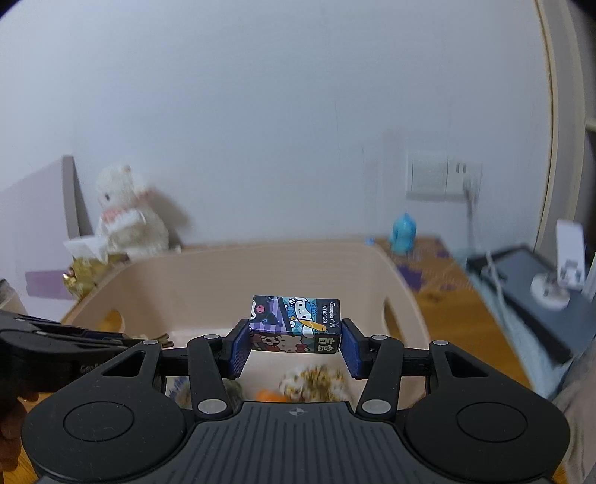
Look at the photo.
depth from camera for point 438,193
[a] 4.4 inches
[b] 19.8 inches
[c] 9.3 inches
[b] 19.8 inches
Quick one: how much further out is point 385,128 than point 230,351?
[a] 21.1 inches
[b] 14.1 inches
[b] 14.1 inches
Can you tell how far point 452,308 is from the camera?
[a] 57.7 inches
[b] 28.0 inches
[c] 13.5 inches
[c] 13.5 inches
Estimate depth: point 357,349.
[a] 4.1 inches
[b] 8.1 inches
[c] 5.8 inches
[a] 4.1 inches
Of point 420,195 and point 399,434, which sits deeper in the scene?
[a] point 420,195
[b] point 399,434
[a] point 420,195
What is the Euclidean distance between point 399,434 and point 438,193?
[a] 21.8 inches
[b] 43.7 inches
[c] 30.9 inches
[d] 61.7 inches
[a] 21.8 inches
